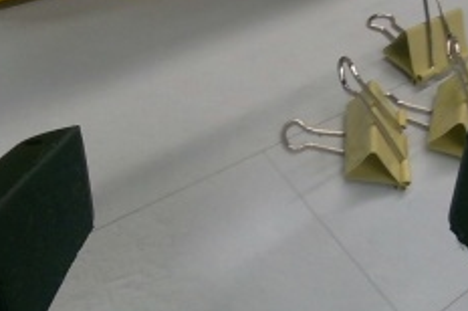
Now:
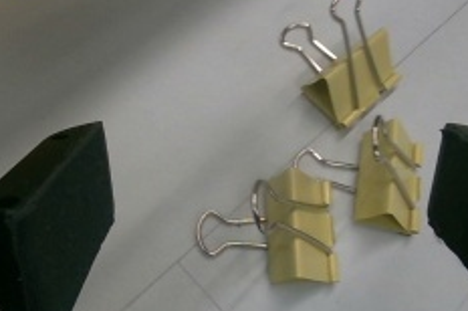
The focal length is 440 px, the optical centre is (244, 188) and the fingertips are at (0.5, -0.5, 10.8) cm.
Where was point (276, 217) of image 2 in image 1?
[353, 132]
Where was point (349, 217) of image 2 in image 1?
[422, 145]
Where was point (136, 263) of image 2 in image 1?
[227, 145]
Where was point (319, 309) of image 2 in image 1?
[390, 209]
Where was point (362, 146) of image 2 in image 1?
[436, 96]
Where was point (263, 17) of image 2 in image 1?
[354, 7]
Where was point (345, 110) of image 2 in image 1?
[422, 66]
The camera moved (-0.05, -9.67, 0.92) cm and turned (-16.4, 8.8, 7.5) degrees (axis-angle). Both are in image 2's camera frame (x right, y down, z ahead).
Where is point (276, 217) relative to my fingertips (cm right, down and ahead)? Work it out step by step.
Match in image 1: (353, 132)
Lens distortion: small
Without the rotation = (353, 132) rotated by (16.4, -8.8, -7.5) degrees = (272, -12)
Parallax in y = -12 − 217 = -229 px
Pixels from centre = -12 − 188 = -200 px
Depth = (focal length × move down − pixels from centre × move ahead) ÷ parallax = (440 × (-9.67) − (-200) × 0.92) ÷ (-229) = (-4254.8 − (-184)) ÷ (-229) = -4070.8 ÷ (-229) = 17.8 cm
Right of the camera = (x − centre x) × depth ÷ focal length = (276 − 244) × 17.8 ÷ 440 = 1.3 cm
Down from the camera = (y − centre y) × depth ÷ focal length = (217 − 188) × 17.8 ÷ 440 = 1.2 cm
Offset = (right, down, depth) − fingertips = (1.3, 1.2, 17.8) − (0.5, -0.5, 10.8) = (0.8, 1.7, 7.0) cm
Between the fingers? no
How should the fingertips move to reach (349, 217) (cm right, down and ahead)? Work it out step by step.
Match in image 1: (422, 145)
Lens distortion: small
Without the rotation = (422, 145) rotated by (16.4, -8.8, -7.5) degrees = (342, -4)
Parallax in y = -4 − 217 = -221 px
Pixels from centre = -4 − 188 = -192 px
Depth = (focal length × move down − pixels from centre × move ahead) ÷ parallax = (440 × (-9.67) − (-192) × 0.92) ÷ (-221) = (-4254.8 − (-176.64)) ÷ (-221) = -4078.16 ÷ (-221) = 18.5 cm
Right of the camera = (x − centre x) × depth ÷ focal length = (349 − 244) × 18.5 ÷ 440 = 4.4 cm
Down from the camera = (y − centre y) × depth ÷ focal length = (217 − 188) × 18.5 ÷ 440 = 1.2 cm
Offset = (right, down, depth) − fingertips = (4.4, 1.2, 18.5) − (0.5, -0.5, 10.8) = (3.9, 1.7, 7.7) cm
Between the fingers? no
